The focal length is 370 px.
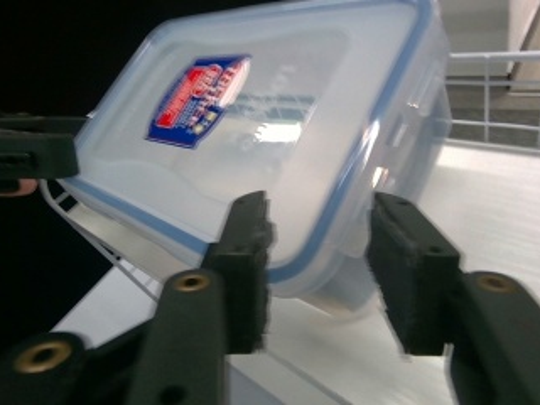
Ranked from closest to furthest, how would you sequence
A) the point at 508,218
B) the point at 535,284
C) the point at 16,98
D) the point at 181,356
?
the point at 181,356
the point at 535,284
the point at 508,218
the point at 16,98

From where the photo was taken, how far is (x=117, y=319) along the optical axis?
0.498m

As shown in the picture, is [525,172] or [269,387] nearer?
[525,172]

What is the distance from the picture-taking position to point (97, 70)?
110.4 cm

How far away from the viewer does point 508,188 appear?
16.9 cm

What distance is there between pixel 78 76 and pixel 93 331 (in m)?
0.841

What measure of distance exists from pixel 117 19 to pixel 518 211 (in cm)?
123.4

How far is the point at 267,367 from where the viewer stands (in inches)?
13.90

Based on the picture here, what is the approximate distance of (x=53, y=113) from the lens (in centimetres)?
105.1

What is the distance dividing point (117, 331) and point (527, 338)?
512 mm

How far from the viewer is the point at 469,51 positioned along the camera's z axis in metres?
1.462

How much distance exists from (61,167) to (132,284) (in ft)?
1.200

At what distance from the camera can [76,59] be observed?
3.474 ft

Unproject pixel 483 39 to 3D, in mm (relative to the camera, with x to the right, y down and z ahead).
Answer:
(847, -646, 1402)

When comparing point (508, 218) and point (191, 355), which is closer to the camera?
point (191, 355)

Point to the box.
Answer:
[267, 127]

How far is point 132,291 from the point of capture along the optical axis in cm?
52.7

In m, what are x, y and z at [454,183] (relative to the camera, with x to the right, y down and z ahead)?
(0.095, -0.010, 0.184)
